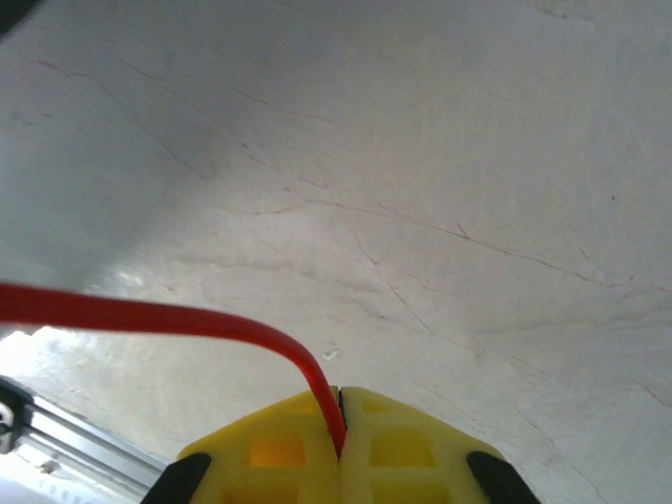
Query: Give me the depth of pixel (125, 415). Answer in m. Just the number.
Result: 0.276
Query: How far does the camera sit from pixel (649, 395) in m? Just the number.
Result: 0.182
Query: What depth would a depth sensor at the camera report for pixel (207, 209) in m? Just the number.
Result: 0.188
Query: For my depth test, please say which of pixel (364, 468) and pixel (265, 68) is the farther object.
Result: pixel (265, 68)
